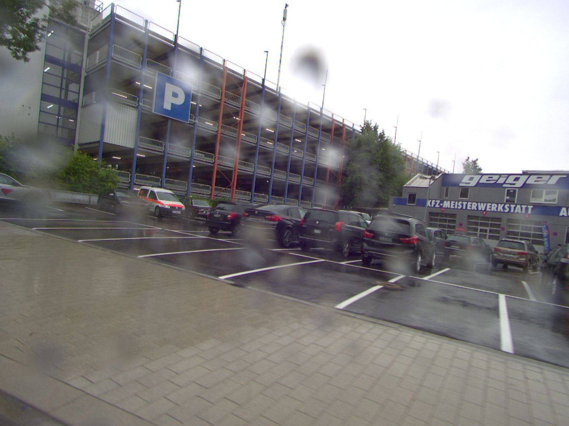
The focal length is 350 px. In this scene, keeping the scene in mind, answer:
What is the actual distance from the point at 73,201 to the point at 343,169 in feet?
117

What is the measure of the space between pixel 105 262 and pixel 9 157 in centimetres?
1852

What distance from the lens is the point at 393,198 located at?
46.2 meters

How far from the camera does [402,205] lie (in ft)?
148

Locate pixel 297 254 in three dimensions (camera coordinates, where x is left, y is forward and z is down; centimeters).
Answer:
(-44, 1150, 131)

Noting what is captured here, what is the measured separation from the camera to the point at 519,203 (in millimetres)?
35537

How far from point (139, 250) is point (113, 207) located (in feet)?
45.1

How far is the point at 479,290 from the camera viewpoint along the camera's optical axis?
8.36 meters

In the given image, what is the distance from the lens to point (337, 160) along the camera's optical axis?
59.7m

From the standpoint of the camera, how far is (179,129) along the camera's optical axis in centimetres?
3456

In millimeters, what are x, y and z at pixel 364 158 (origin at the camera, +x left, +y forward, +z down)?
(-10490, 45721, -6822)

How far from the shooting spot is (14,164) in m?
21.1

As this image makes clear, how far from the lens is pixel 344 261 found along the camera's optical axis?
1214 centimetres

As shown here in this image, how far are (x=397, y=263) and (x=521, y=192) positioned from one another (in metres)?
35.1

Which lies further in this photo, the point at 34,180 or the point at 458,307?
the point at 34,180

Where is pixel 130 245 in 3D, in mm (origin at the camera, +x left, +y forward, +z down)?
(4106, 9558, 836)

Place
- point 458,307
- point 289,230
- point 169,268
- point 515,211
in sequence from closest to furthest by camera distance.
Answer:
point 458,307
point 169,268
point 289,230
point 515,211

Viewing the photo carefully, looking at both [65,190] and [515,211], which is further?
[515,211]

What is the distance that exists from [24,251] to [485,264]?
23095mm

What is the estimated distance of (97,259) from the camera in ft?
24.4

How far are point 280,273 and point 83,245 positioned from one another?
5.06 metres

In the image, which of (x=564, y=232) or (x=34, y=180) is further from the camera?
(x=564, y=232)

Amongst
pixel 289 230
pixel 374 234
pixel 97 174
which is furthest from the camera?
pixel 97 174
